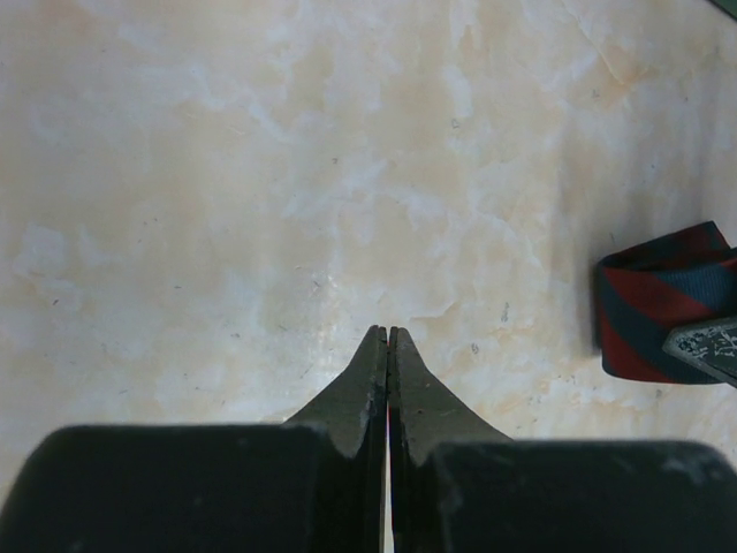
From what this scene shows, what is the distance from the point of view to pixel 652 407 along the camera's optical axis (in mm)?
322

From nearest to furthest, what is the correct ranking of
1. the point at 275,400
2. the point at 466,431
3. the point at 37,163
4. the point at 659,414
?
the point at 466,431 < the point at 37,163 < the point at 275,400 < the point at 659,414

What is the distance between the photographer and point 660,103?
11.71 inches

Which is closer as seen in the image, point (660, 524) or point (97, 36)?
point (660, 524)

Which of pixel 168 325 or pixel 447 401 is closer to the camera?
pixel 447 401

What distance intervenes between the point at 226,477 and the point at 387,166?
0.641 feet

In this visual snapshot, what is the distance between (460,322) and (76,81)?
7.16 inches

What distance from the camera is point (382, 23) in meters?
0.210

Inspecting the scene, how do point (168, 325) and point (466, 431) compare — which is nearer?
point (466, 431)

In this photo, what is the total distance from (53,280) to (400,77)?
15.4cm

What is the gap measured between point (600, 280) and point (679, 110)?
13.4 cm

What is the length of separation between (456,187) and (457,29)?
7.2 centimetres

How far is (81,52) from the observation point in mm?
163

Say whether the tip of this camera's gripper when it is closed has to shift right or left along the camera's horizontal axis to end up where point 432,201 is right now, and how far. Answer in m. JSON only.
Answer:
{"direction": "right", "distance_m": 0.024}

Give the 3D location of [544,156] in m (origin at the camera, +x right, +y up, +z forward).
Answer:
(0.093, 0.063, 0.258)

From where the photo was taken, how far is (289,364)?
8.07 inches

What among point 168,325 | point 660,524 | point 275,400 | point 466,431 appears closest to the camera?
point 660,524

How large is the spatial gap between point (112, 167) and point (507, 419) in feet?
0.714

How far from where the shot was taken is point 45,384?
16.7 cm

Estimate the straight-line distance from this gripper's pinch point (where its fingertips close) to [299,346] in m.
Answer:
0.067

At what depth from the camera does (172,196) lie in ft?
0.588

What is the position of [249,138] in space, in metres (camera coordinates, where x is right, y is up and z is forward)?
(-0.045, 0.052, 0.189)

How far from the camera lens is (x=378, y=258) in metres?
0.219

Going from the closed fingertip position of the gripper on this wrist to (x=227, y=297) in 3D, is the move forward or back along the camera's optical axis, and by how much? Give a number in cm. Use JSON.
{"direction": "forward", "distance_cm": 4.2}

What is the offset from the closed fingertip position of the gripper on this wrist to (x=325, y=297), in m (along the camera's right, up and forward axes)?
(-0.024, 0.010, 0.060)

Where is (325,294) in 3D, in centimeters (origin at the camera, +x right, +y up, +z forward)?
(-1.8, -0.7, 20.9)

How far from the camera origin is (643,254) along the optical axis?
29.0 cm
